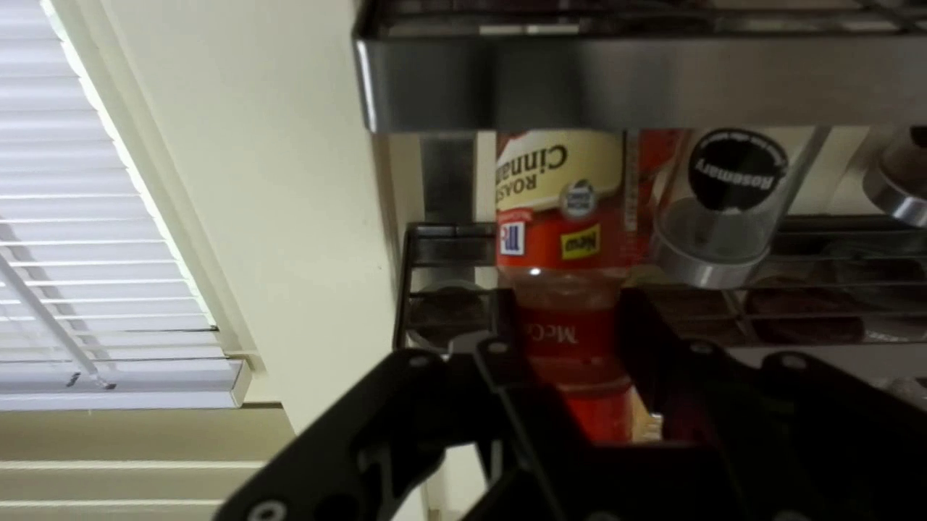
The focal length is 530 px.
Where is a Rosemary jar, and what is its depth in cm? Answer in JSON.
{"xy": [724, 195], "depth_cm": 17.9}
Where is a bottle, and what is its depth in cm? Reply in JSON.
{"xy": [560, 195], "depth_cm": 15.0}
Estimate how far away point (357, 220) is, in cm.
24.8
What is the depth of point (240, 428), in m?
0.588
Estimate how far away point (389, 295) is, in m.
0.285
